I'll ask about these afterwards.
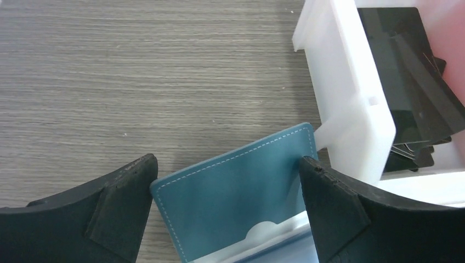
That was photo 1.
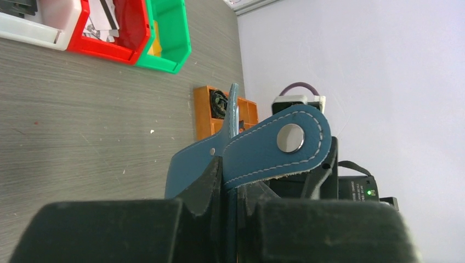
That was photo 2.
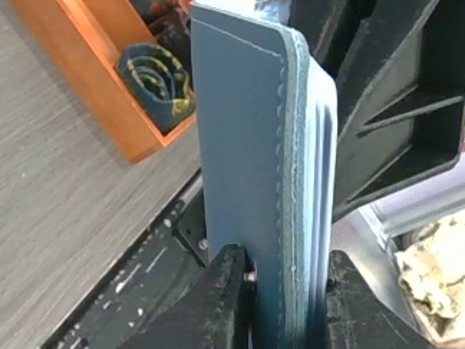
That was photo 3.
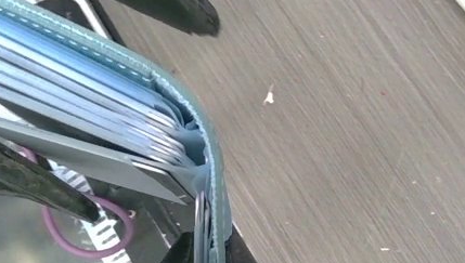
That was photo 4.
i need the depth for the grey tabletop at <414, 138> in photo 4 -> Roughly 0.469m.
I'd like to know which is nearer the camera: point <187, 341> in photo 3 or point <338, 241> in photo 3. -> Point <187, 341> in photo 3.
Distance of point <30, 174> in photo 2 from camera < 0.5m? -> Yes.
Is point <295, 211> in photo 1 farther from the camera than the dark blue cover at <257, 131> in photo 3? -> Yes.
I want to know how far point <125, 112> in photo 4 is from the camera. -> Roughly 0.107m.
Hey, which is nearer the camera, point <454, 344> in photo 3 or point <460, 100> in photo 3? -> Point <460, 100> in photo 3.
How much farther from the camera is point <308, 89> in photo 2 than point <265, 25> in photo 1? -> 0.654m.
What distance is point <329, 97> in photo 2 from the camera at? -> Roughly 0.846m.
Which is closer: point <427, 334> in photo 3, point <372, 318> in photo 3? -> Point <372, 318> in photo 3.
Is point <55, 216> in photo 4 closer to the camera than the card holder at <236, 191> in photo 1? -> No.
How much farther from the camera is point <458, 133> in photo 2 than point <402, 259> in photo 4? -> 0.238m.
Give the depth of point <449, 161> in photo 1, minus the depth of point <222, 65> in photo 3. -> 0.047m.
